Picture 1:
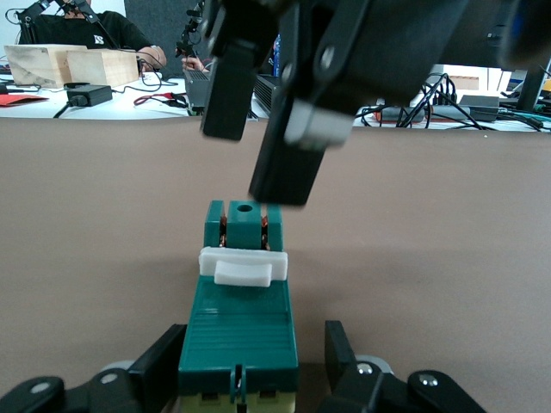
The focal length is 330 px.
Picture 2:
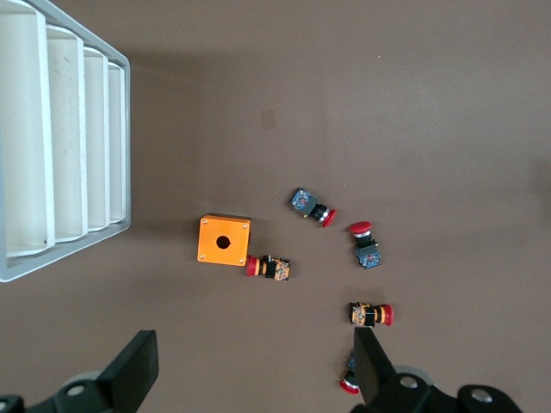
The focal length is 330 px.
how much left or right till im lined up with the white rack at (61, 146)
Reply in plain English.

To be in line with the white rack at (61, 146), the fingertips should slide 26.2 cm left.

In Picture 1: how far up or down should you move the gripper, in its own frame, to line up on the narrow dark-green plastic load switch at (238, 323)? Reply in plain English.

Seen from the wrist camera, the narrow dark-green plastic load switch at (238, 323) sits off the gripper axis vertically, at 2.1 cm up.

